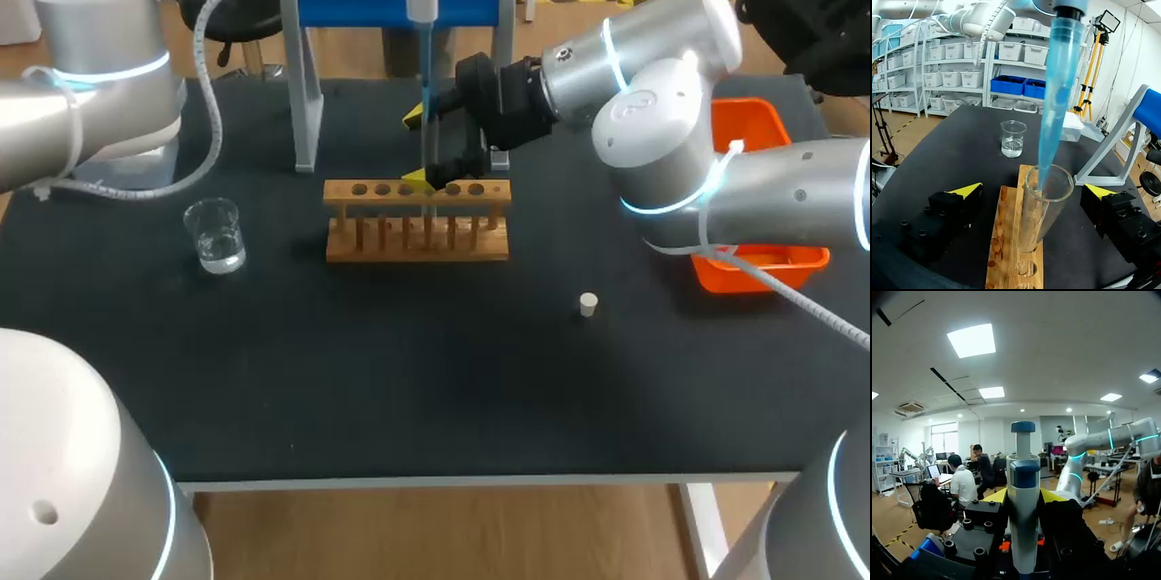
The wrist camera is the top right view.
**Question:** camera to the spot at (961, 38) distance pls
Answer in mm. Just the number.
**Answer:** 1646

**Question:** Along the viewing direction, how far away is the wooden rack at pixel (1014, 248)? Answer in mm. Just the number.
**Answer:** 134

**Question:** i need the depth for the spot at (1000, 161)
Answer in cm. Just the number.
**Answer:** 35.9

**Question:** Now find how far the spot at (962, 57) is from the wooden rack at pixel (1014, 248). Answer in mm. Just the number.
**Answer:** 2147

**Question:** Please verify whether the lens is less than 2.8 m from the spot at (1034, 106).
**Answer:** Yes.

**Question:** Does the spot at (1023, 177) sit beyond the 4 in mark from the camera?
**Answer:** Yes.

